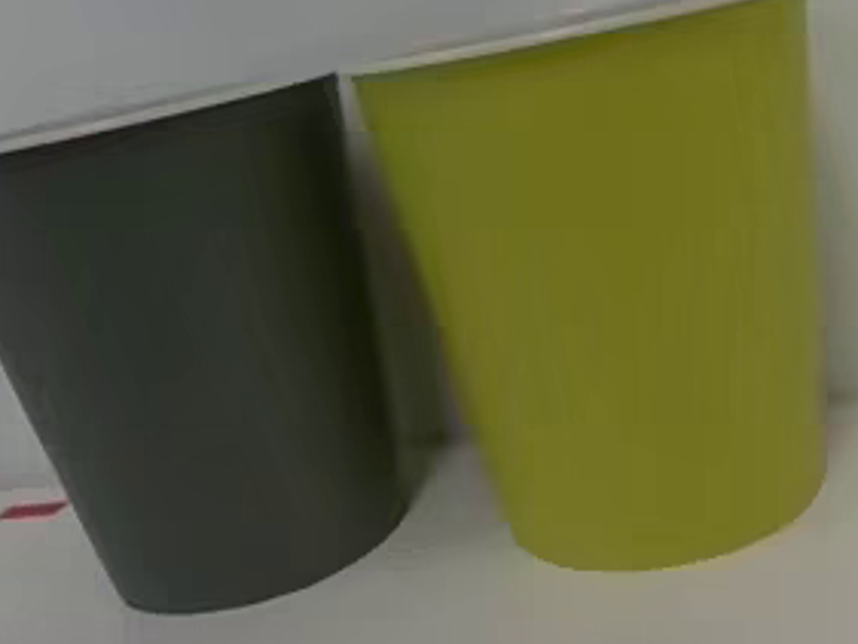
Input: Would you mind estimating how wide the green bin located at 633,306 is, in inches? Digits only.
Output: 6.7
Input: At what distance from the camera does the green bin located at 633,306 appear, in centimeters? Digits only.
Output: 48.5
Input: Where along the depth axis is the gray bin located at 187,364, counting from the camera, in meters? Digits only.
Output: 0.521
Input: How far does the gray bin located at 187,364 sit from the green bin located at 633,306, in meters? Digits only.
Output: 0.197
